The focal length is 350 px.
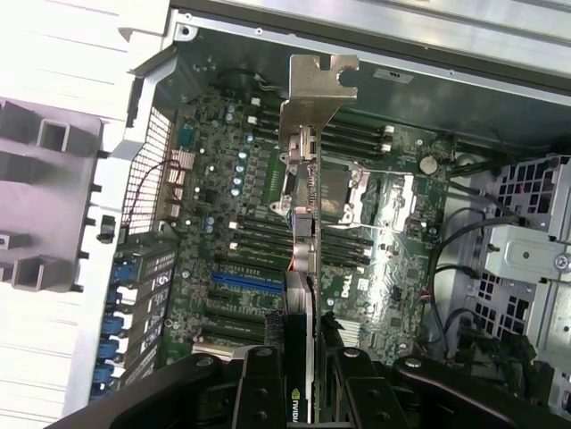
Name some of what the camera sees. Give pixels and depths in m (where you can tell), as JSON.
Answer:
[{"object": "gpu", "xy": [303, 240]}, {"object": "angular silver metal bracket", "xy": [315, 94], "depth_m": 0.130}]

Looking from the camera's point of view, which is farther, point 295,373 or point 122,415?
point 295,373

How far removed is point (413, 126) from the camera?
1.280 feet

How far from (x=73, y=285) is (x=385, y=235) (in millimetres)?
367

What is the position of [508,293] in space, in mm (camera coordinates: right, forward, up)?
(229, 356, -77)

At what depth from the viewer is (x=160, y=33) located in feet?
0.784

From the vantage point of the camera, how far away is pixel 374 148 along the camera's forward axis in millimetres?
388

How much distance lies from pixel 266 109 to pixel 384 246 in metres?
0.199

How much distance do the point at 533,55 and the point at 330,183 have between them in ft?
0.938

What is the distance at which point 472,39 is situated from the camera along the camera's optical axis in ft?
1.340

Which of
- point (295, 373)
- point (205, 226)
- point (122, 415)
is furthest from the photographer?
point (205, 226)

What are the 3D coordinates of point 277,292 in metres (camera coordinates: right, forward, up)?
(-0.008, 0.391, -0.082)

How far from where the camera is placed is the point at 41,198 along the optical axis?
0.401 meters

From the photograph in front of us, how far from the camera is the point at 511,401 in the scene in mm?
89

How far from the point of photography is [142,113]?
0.834ft

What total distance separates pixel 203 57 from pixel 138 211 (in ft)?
0.479

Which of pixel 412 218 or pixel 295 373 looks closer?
pixel 295 373

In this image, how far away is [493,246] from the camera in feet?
1.042
